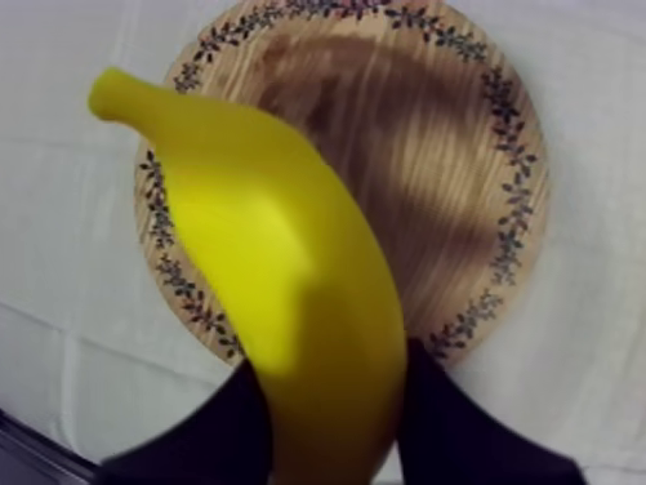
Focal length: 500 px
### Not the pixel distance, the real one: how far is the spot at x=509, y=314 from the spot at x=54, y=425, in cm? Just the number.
44.7

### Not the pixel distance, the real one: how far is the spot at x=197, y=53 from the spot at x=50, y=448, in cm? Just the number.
42.1

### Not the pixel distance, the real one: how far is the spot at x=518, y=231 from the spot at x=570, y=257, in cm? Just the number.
4.9

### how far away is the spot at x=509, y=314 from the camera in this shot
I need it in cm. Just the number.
33.9

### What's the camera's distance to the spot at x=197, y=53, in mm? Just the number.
359

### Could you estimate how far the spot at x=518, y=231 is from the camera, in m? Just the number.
0.318

